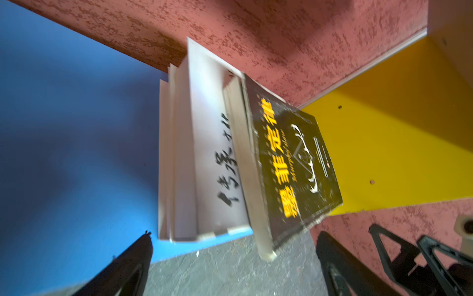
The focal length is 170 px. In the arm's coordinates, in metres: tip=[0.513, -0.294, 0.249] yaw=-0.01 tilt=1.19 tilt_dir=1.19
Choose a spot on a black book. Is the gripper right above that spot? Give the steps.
Black book: at (294, 164)
Spot straight below the gripper: (171, 248)
Gap right in the image ~ 0.088 m
Gap up in the image ~ 0.077 m
Image right, in the arm's axes = (cos(yaw), sin(yaw)) = (cos(-0.01), sin(-0.01)) = (1.000, -0.010)
Image up, in the arm's axes = (-sin(yaw), cos(yaw)) = (0.010, 1.000)
Move = gap right * image right + gap up * image up = 0.088 * (1.000, -0.010) + 0.077 * (0.010, 1.000) = (0.089, 0.076) m
Goal = tip + move = (0.513, -0.294) + (0.089, 0.076) = (0.602, -0.218) m
Length of the move = sqrt(0.089**2 + 0.076**2) = 0.117 m
Lined up (within 0.02 m)? 0.117 >= 0.02, so no
